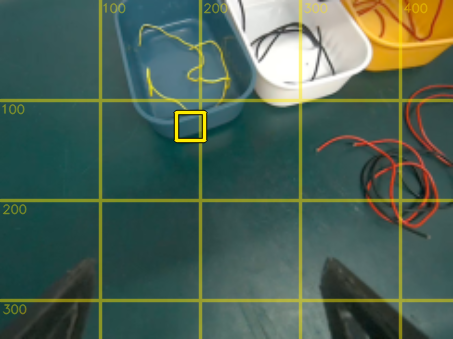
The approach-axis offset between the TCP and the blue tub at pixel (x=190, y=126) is 217 mm.
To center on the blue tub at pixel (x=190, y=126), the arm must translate left.
